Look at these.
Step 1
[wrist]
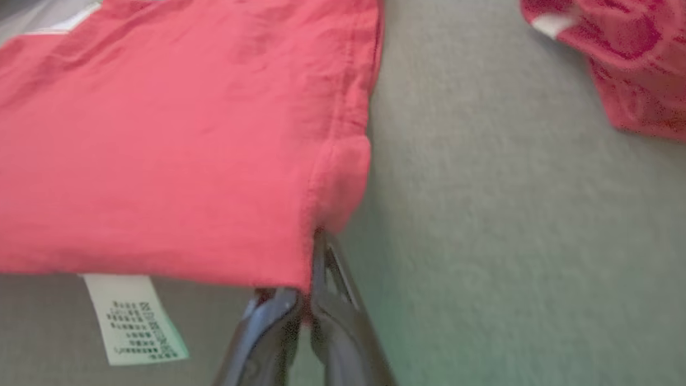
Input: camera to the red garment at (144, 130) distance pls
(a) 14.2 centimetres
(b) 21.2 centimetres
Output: (b)
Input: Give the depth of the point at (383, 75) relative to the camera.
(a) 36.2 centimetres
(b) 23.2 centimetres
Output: (b)
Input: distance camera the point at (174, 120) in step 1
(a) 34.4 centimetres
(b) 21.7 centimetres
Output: (b)
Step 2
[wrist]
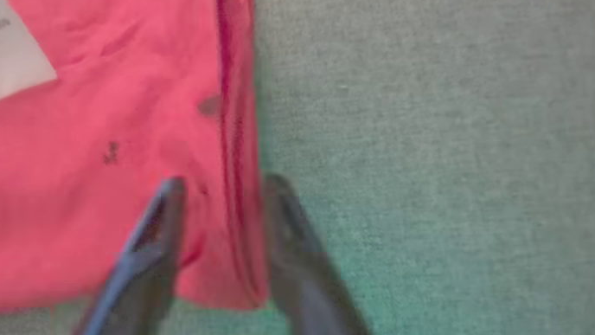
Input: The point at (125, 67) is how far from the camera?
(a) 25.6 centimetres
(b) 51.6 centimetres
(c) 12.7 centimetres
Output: (c)
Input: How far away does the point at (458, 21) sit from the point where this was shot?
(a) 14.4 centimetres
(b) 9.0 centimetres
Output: (a)
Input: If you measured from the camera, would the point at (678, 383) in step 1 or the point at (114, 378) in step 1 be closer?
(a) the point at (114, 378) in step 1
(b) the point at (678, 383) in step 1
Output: (b)
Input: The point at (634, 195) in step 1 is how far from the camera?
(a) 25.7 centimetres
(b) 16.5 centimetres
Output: (b)
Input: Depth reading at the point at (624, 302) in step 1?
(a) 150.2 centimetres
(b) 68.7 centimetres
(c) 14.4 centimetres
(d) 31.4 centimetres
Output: (c)
